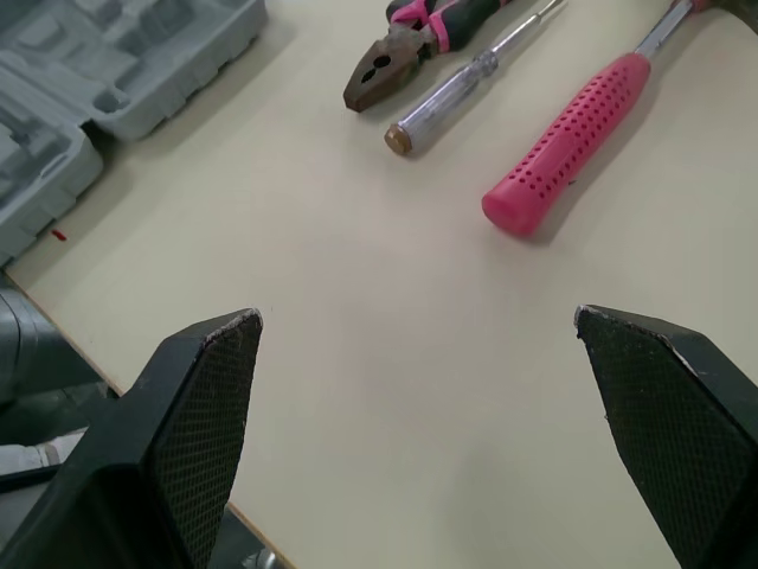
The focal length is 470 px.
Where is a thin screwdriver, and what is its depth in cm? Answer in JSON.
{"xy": [519, 202], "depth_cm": 17.1}
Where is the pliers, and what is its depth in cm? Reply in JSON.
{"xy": [424, 32], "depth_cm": 22.9}
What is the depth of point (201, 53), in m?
0.244
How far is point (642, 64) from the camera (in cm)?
19.6
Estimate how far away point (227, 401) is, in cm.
7.9
